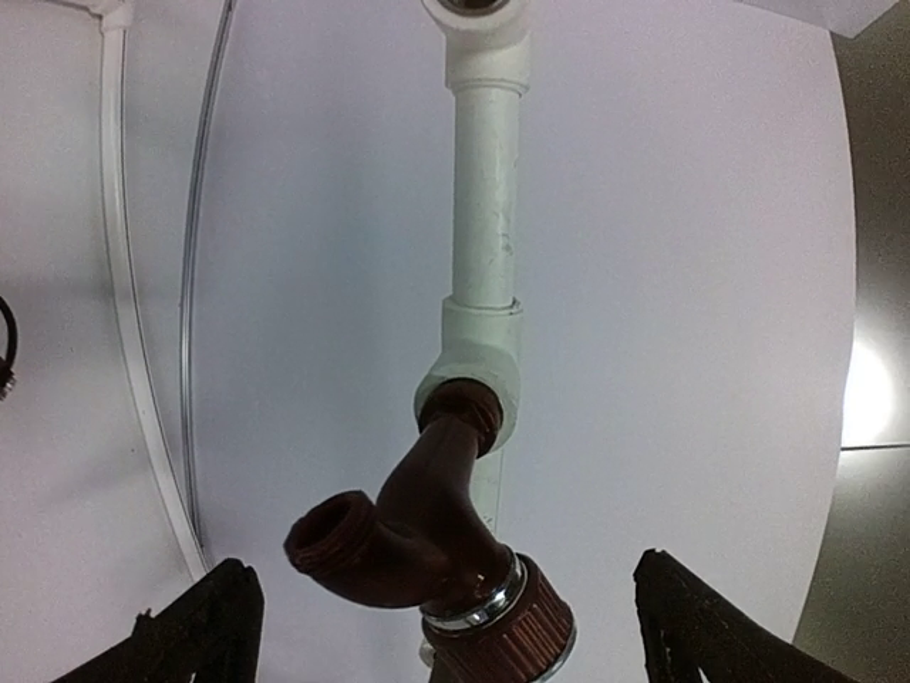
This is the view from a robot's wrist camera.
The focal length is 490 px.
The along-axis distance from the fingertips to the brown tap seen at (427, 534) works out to 0.7 cm.
